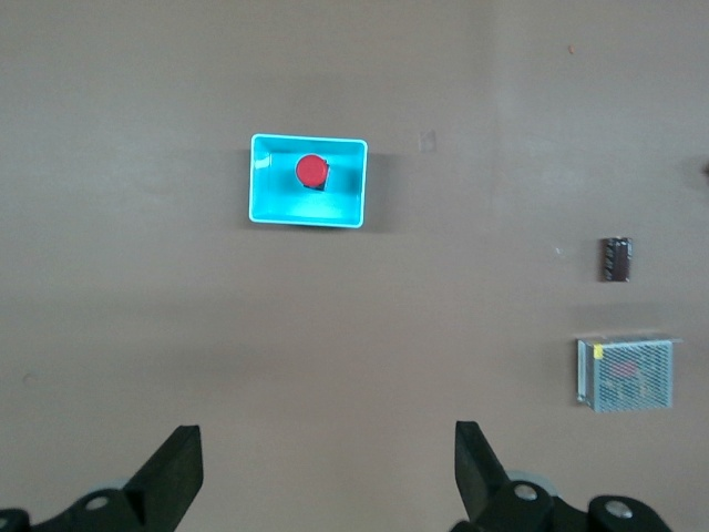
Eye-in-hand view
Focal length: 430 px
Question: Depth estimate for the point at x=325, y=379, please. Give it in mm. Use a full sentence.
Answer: In this image, the depth of the point at x=325, y=379 is roughly 633 millimeters.

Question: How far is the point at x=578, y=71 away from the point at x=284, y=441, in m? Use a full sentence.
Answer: The segment joining the point at x=578, y=71 and the point at x=284, y=441 has a length of 0.675 meters.

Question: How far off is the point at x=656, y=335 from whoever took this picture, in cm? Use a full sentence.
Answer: From the viewpoint of this photo, the point at x=656, y=335 is 62.1 centimeters away.

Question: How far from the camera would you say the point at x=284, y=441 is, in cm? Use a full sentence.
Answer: Seen from the camera, the point at x=284, y=441 lies at a depth of 64.5 centimeters.

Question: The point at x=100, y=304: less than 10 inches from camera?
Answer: no

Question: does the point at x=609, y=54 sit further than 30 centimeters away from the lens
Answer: yes

